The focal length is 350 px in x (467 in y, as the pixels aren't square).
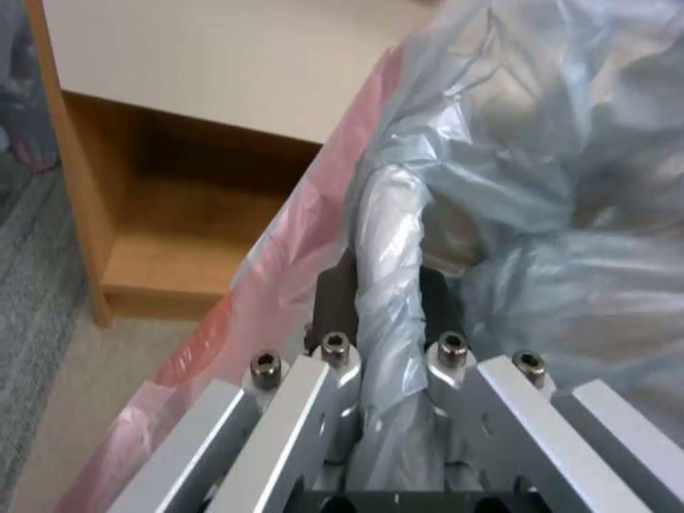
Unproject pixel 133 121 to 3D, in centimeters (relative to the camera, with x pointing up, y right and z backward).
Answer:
(15.6, -32.4, -54.5)

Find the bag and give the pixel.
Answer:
(399, 236)

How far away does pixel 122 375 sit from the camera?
0.472 m

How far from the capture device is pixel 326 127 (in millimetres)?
383

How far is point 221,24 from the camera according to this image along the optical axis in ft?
1.025

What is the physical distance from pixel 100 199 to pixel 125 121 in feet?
0.376

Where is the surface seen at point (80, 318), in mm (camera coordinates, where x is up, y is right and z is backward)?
(-70, -374, -500)

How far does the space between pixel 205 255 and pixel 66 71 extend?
0.254 meters

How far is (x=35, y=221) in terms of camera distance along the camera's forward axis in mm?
571

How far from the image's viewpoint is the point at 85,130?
0.382 m

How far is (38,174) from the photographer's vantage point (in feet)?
2.059

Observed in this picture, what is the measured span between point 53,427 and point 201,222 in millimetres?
274

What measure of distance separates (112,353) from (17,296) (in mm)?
155

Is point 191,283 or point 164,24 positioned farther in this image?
point 191,283

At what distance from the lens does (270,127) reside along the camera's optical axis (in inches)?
14.76

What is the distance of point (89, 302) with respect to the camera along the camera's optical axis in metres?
0.518

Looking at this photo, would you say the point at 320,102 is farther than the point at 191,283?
No

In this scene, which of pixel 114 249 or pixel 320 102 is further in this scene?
pixel 114 249
